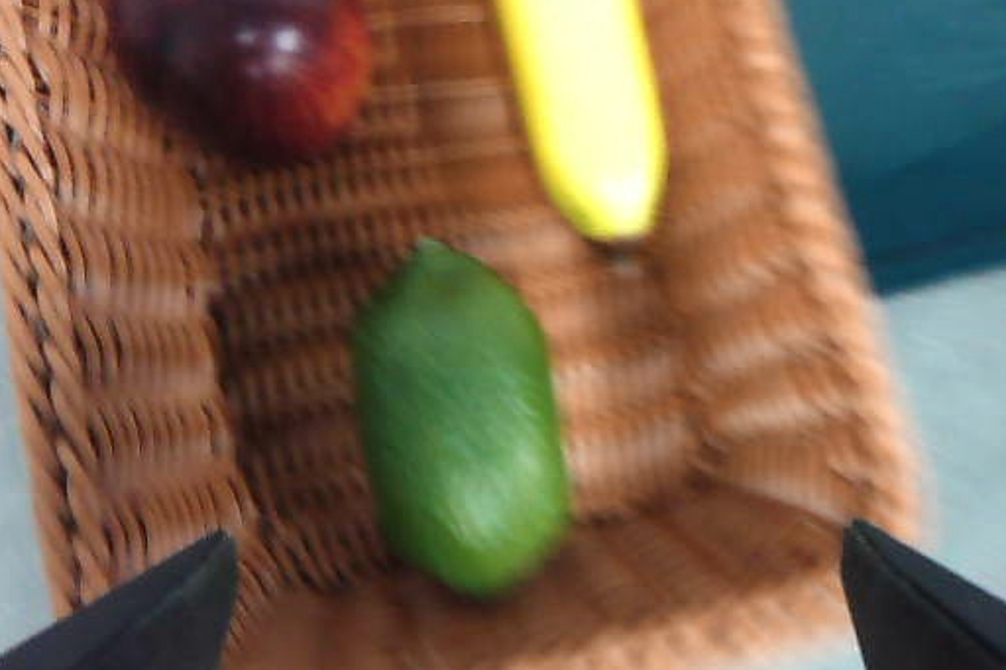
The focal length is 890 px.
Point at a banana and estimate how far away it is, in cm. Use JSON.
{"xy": [572, 42], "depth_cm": 24.7}
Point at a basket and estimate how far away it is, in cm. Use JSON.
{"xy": [85, 358], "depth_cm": 20.0}
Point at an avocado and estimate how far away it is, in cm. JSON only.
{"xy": [462, 419], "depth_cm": 20.8}
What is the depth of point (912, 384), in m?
0.289
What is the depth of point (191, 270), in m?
0.247
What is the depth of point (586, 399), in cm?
26.6
